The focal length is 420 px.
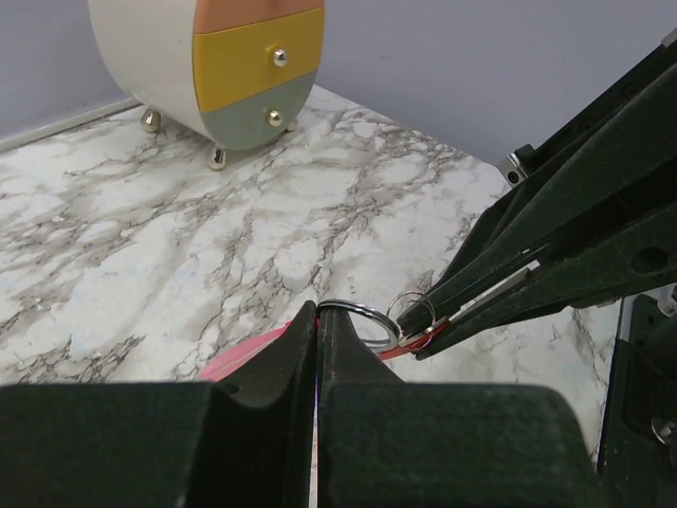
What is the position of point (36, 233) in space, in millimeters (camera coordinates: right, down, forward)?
(-310, -27, 415)

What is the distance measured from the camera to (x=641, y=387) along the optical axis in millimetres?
401

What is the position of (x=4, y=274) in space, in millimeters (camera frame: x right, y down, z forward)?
(-309, 14, 375)

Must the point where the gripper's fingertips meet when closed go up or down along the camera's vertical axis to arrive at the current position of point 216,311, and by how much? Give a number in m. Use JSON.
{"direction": "down", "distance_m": 0.030}

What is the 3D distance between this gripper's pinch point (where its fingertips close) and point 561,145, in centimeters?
12.1

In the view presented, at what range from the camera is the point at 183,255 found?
429 mm

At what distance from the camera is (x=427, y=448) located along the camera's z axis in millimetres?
31

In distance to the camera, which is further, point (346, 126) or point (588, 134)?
point (346, 126)

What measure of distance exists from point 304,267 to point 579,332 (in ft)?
1.011

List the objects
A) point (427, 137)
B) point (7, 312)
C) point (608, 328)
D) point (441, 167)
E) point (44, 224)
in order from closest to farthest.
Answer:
point (7, 312) → point (44, 224) → point (608, 328) → point (441, 167) → point (427, 137)

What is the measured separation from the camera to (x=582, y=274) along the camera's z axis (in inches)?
5.18

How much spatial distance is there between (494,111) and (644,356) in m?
0.425

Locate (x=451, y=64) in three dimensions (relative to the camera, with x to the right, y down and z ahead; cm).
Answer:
(17.6, -31.7, 66.7)

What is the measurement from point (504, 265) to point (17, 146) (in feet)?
1.987

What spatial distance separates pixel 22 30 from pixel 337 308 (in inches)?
23.17

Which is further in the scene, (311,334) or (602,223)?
(602,223)

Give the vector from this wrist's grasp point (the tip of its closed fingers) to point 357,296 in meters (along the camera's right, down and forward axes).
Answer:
(0.022, 0.020, 0.280)

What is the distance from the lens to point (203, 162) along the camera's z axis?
546mm

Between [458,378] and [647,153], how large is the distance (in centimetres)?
30.0

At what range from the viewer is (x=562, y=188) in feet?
0.431

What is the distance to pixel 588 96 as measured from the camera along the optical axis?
0.592 metres

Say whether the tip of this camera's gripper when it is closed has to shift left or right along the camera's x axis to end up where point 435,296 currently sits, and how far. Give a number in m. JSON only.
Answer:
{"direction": "right", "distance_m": 0.041}

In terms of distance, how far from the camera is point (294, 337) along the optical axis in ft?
0.348

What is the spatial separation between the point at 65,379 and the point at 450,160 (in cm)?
57.8

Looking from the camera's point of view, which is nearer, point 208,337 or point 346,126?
point 208,337

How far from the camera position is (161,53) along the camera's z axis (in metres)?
0.429

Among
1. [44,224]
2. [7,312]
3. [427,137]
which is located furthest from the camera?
[427,137]
